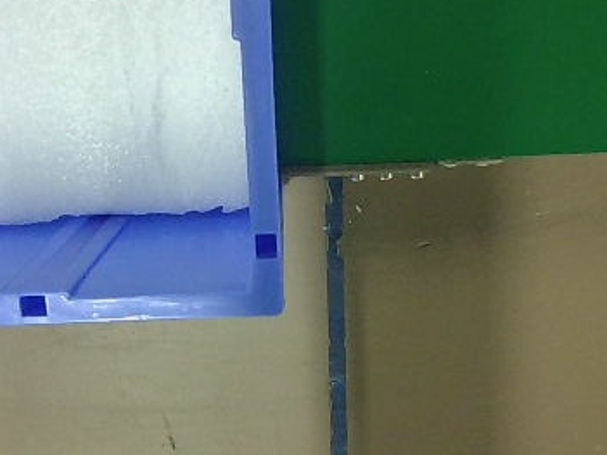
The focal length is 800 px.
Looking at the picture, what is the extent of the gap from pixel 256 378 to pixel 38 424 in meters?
0.138

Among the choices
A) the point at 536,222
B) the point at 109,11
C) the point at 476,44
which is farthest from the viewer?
the point at 536,222

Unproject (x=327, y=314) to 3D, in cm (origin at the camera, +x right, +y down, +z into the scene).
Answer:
(1.4, 5.1, 47.2)

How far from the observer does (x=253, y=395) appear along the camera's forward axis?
48.4 centimetres

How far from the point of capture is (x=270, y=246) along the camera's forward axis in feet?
1.027

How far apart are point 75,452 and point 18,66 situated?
23.9cm

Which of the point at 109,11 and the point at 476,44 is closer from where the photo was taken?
the point at 476,44

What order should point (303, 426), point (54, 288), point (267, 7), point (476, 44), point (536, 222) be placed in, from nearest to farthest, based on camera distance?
point (267, 7), point (54, 288), point (476, 44), point (536, 222), point (303, 426)

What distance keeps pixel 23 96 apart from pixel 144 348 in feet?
0.539

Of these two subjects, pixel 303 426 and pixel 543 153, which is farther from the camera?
pixel 303 426

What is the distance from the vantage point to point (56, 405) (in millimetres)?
484

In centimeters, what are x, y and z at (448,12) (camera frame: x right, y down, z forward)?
(6.5, -9.6, 36.0)

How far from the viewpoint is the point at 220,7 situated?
39.3cm

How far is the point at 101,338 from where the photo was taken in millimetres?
473

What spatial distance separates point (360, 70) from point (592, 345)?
0.234 metres

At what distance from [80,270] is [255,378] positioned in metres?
0.166

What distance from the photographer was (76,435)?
48.9cm

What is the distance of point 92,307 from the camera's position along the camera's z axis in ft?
1.040

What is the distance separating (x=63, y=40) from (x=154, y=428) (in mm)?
237

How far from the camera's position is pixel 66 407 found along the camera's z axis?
0.484 m

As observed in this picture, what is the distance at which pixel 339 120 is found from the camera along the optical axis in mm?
369

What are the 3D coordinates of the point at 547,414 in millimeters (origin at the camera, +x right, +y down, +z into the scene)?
(148, 113, 492)
